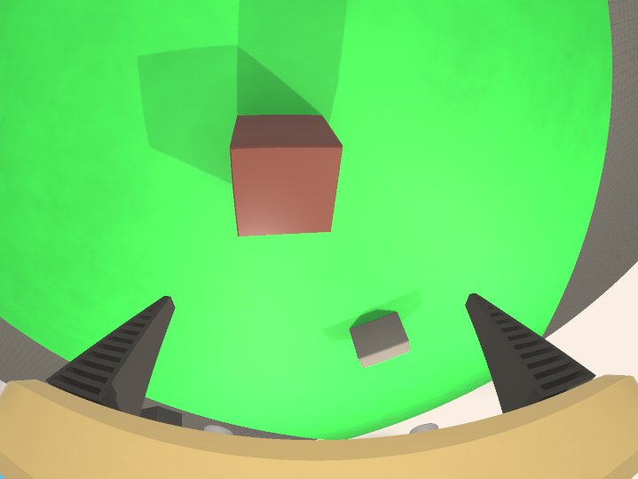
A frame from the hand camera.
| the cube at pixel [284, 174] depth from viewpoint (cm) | 14.7 |
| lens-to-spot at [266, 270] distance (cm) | 27.3 |
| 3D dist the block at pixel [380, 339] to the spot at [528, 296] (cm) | 35.3 |
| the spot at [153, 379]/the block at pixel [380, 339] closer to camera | block at pixel [380, 339] |
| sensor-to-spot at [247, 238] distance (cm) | 24.3 |
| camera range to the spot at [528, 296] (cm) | 45.9 |
